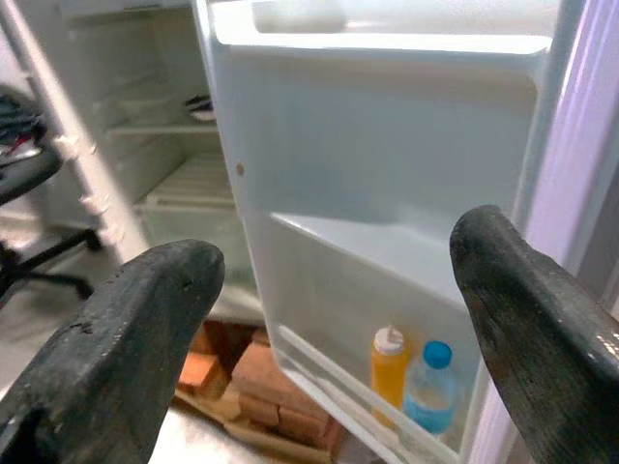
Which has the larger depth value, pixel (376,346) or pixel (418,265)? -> Pixel (376,346) sits farther back.
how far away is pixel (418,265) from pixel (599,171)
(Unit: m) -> About 0.18 m, straight-line.
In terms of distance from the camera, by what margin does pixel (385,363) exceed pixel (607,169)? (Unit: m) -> 0.28 m.
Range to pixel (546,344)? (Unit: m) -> It's roughly 0.06 m from the lens.
